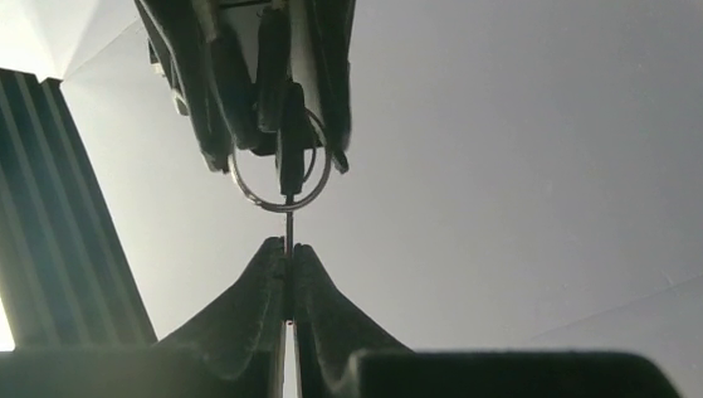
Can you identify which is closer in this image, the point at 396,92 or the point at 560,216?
the point at 560,216

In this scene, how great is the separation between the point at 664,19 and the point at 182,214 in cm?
73.9

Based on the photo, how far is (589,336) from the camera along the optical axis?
722mm

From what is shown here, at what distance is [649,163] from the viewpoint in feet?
2.316

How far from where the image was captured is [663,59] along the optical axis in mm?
705

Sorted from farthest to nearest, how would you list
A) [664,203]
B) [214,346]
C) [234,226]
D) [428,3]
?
1. [234,226]
2. [428,3]
3. [664,203]
4. [214,346]

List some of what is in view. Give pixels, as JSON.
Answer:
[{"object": "thin metal strip", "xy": [288, 223]}, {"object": "key ring", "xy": [281, 176]}]

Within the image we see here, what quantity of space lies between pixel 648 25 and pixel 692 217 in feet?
0.795

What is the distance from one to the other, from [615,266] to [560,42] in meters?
0.298

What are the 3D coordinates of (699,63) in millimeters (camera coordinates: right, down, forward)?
(419, -164, 693)

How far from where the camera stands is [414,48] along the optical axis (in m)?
0.805

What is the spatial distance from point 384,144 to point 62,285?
1702 mm

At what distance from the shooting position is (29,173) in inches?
79.77

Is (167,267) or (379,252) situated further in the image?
(167,267)

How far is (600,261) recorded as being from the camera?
0.721 metres

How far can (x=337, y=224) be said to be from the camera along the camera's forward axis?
82.5 centimetres

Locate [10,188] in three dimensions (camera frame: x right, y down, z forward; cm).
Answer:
(-129.7, -3.9, 194.0)

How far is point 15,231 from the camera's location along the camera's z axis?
1.901 meters
